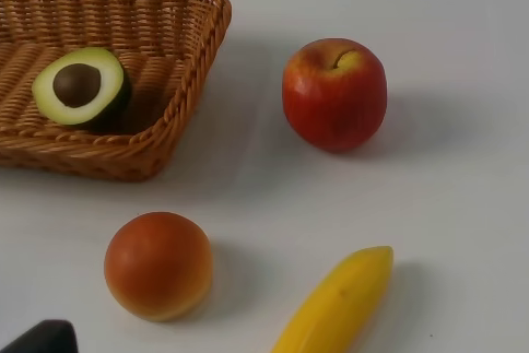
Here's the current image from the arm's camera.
How far do the fingertips need to slide left or right to match up with the avocado? A rough figure will do.
7 inches to the left
Tool tip moves 6.4 inches along its heading. Still short of the avocado afterwards? Write 1 for yes and 0 for no.
1
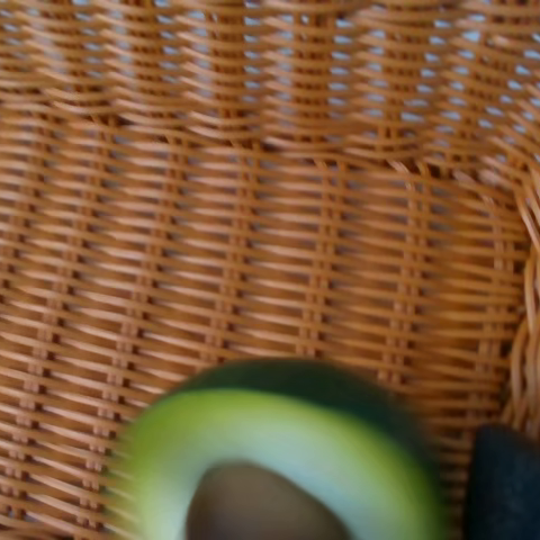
Tool tip moves 4 inches along its heading. Still short of the basket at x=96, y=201 afterwards? Write 1 for yes and 0 for no.
1
